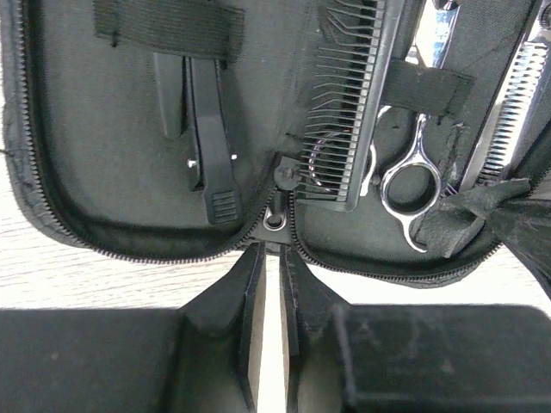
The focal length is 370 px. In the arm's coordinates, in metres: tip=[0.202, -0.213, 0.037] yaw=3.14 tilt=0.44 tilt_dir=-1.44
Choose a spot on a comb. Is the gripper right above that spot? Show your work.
Comb: at (348, 111)
Spot straight below the gripper: (271, 238)
Offset right in the image ≈ 0.028 m
Offset up in the image ≈ 0.055 m
Image right, in the arm's axes = (cos(yaw), sin(yaw)) = (cos(3.14), sin(3.14)) = (-1.000, 0.002)
Image up, in the arm's axes = (-sin(yaw), cos(yaw)) = (-0.002, -1.000)
Move = offset right × image right + offset up × image up = 0.028 × (-1.000, 0.002) + 0.055 × (-0.002, -1.000) = (-0.028, -0.055) m
New position = tip + move = (0.202, -0.213) + (-0.028, -0.055) = (0.174, -0.268) m
Length of the move = √((-0.028)² + (-0.055)²) = 0.062 m
Lined up (within 0.02 m)? 0.062 ≥ 0.02, so no
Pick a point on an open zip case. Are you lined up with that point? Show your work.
Open zip case: at (97, 147)
Spot straight below the gripper: (271, 238)
Offset right in the image ≈ -0.070 m
Offset up in the image ≈ 0.039 m
Image right, in the arm's axes = (cos(yaw), sin(yaw)) = (cos(3.14), sin(3.14)) = (-1.000, 0.002)
Image up, in the arm's axes = (-sin(yaw), cos(yaw)) = (-0.002, -1.000)
Move = offset right × image right + offset up × image up = -0.070 × (-1.000, 0.002) + 0.039 × (-0.002, -1.000) = (0.070, -0.039) m
New position = tip + move = (0.202, -0.213) + (0.070, -0.039) = (0.272, -0.252) m
Length of the move = √(0.070² + (-0.039)²) = 0.080 m
Lined up (within 0.02 m)? 0.080 ≥ 0.02, so no
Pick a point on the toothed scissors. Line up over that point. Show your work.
Toothed scissors: at (505, 111)
Spot straight below the gripper: (271, 238)
Offset right in the image ≈ 0.087 m
Offset up in the image ≈ 0.054 m
Image right, in the arm's axes = (cos(yaw), sin(yaw)) = (cos(3.14), sin(3.14)) = (-1.000, 0.002)
Image up, in the arm's axes = (-sin(yaw), cos(yaw)) = (-0.002, -1.000)
Move = offset right × image right + offset up × image up = 0.087 × (-1.000, 0.002) + 0.054 × (-0.002, -1.000) = (-0.087, -0.054) m
New position = tip + move = (0.202, -0.213) + (-0.087, -0.054) = (0.115, -0.267) m
Length of the move = √((-0.087)² + (-0.054)²) = 0.102 m
Lined up already (within 0.02 m)? 0.102 ≥ 0.02, so no
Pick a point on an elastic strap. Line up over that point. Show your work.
Elastic strap: at (168, 26)
Spot straight below the gripper: (271, 238)
Offset right in the image ≈ -0.031 m
Offset up in the image ≈ 0.082 m
Image right, in the arm's axes = (cos(yaw), sin(yaw)) = (cos(3.14), sin(3.14)) = (-1.000, 0.002)
Image up, in the arm's axes = (-sin(yaw), cos(yaw)) = (-0.002, -1.000)
Move = offset right × image right + offset up × image up = -0.031 × (-1.000, 0.002) + 0.082 × (-0.002, -1.000) = (0.031, -0.082) m
New position = tip + move = (0.202, -0.213) + (0.031, -0.082) = (0.233, -0.295) m
Length of the move = √(0.031² + (-0.082)²) = 0.088 m
Lined up already (within 0.02 m)? 0.088 ≥ 0.02, so no
